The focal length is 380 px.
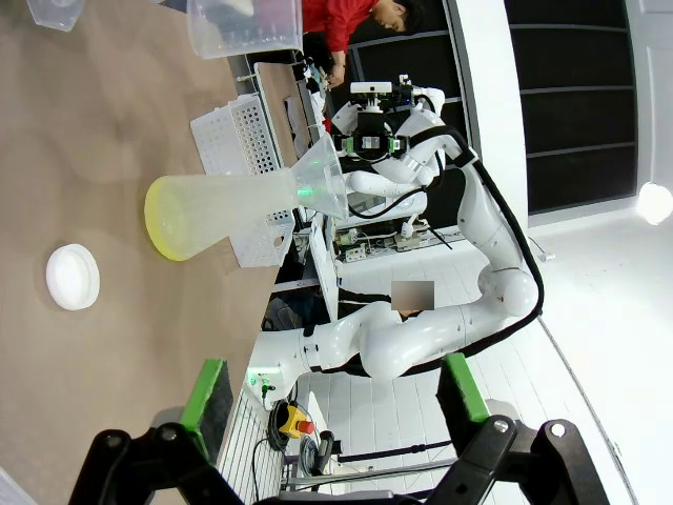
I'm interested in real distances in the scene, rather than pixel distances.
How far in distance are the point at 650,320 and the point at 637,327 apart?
0.214 m

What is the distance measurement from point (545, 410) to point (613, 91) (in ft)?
13.596

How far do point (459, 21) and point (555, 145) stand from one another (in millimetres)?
2011

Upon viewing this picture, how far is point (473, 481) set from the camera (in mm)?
74

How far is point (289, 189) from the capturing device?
0.405m

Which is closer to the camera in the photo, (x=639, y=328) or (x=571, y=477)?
(x=571, y=477)

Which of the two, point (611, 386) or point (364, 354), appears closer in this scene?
point (364, 354)

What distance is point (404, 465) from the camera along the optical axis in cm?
257.3

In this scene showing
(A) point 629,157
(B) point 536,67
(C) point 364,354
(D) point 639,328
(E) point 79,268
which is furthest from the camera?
(A) point 629,157

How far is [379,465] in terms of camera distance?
2.623 metres

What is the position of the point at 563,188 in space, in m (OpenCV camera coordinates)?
(3.112, -0.963, 4.490)

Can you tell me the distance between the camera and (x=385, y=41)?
149.87 inches

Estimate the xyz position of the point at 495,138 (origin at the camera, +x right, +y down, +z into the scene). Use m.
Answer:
(1.911, -1.438, 4.095)

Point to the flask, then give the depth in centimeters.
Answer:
(243, 201), 40.0 centimeters

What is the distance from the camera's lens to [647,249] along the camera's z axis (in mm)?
3649

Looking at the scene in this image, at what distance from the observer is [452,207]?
4.979 meters

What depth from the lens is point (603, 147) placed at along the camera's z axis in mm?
4143

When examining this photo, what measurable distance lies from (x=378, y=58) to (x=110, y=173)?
4.298 meters
